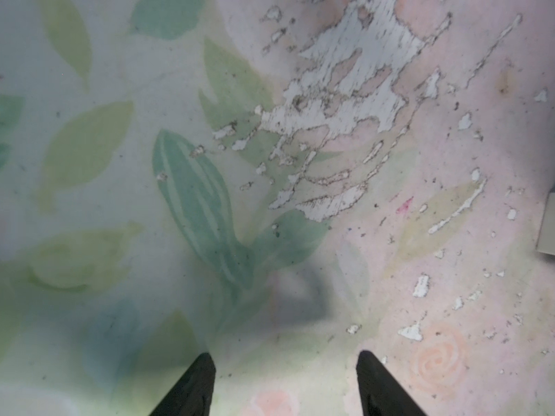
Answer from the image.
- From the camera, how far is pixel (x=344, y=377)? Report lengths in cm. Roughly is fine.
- 11 cm
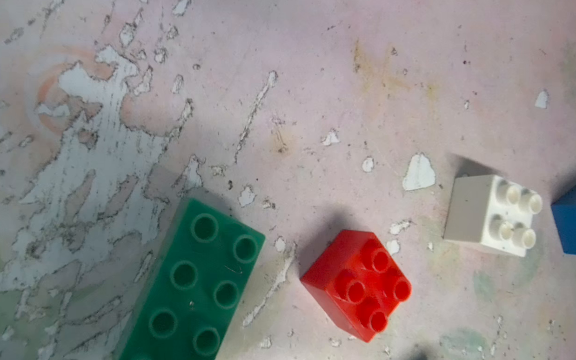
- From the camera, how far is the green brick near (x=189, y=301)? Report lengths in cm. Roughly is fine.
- 10 cm
